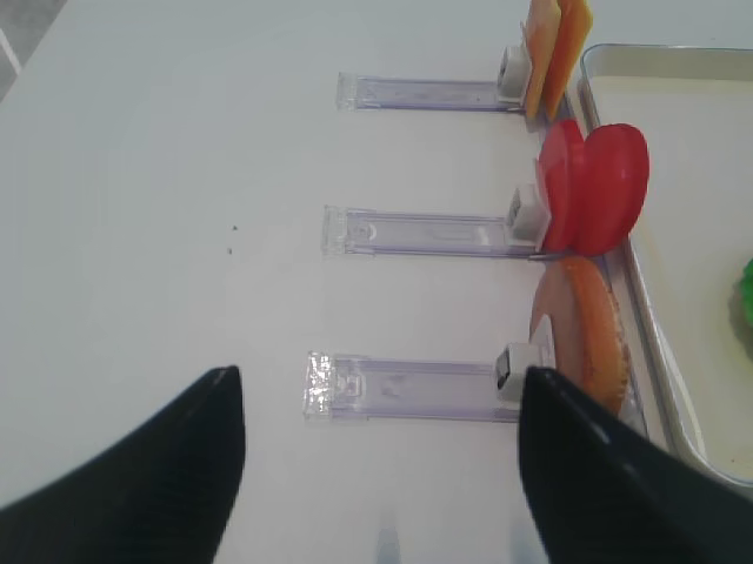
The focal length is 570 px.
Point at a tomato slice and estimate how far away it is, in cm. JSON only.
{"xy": [562, 153], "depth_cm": 34.0}
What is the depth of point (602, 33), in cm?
53.9
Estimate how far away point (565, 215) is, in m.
0.334
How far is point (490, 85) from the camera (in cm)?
49.4
